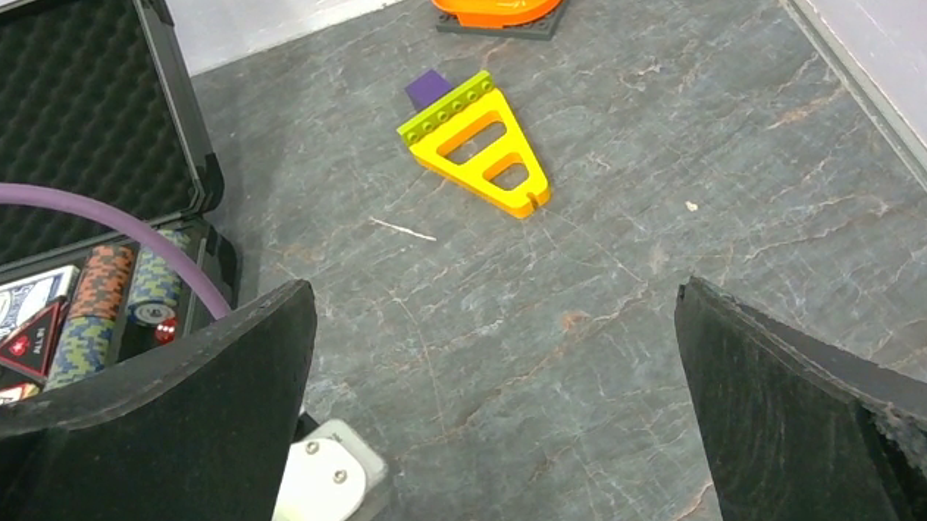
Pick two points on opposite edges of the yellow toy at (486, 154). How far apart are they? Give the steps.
Actual size ≈ 7.2 cm
Edges: (449, 179), (522, 132)
Size in pixels = √((522 − 449)² + (179 − 132)²) = 87 px
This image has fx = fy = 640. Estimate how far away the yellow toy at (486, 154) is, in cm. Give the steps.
Distance from the camera = focal length × actual size ÷ size in pixels = 640 × 7.2 ÷ 87 = 53.0 cm
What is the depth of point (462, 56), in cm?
63.0
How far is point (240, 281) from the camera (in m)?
0.54
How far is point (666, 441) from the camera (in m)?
0.39
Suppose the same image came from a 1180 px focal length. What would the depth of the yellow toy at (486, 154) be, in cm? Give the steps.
Distance from the camera = focal length × actual size ÷ size in pixels = 1180 × 7.2 ÷ 87 = 97.7 cm
